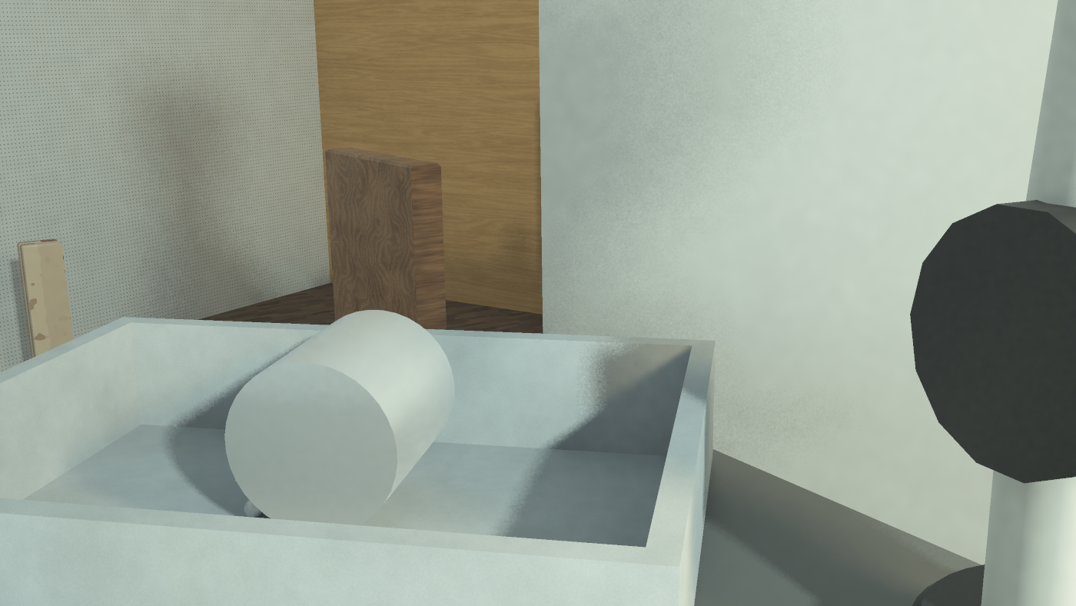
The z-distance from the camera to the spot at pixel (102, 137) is 4012 millimetres.
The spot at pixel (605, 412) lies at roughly 692 millimetres from the camera.
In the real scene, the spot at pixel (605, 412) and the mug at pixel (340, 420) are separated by 206 millimetres, point to point.
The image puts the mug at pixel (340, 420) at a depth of 539 millimetres.
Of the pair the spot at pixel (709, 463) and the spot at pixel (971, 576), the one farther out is the spot at pixel (709, 463).
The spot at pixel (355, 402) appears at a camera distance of 535 millimetres.
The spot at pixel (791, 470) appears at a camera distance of 783 millimetres.
